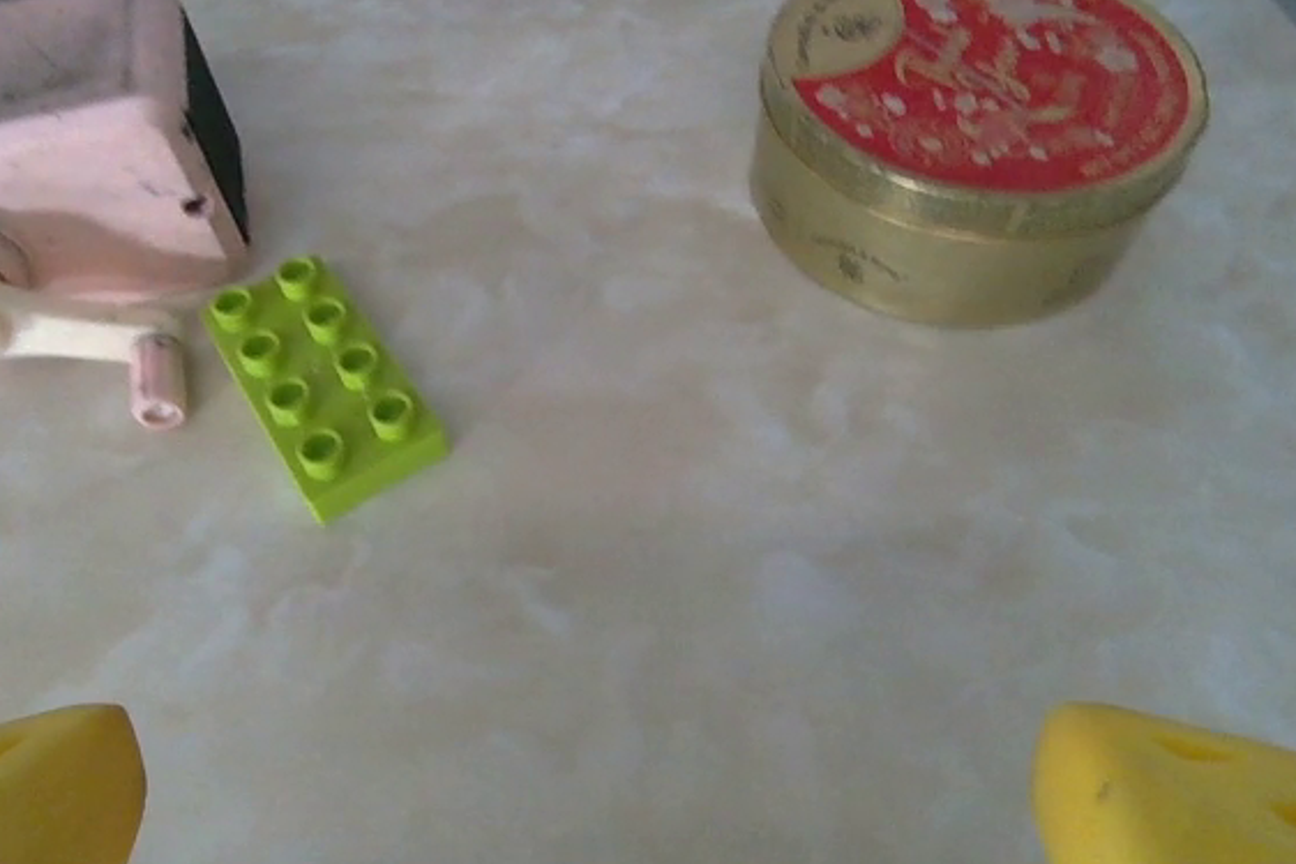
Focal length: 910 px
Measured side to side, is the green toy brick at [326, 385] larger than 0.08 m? No.
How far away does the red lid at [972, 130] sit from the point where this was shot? The red lid at [972, 130] sits about 19.3 cm away.
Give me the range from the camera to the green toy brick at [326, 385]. Close to 19.6 cm.
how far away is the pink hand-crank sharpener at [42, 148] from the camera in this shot Roughly 18.0 cm from the viewpoint.
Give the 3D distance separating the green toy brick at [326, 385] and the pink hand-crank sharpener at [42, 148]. Around 7.3 cm.
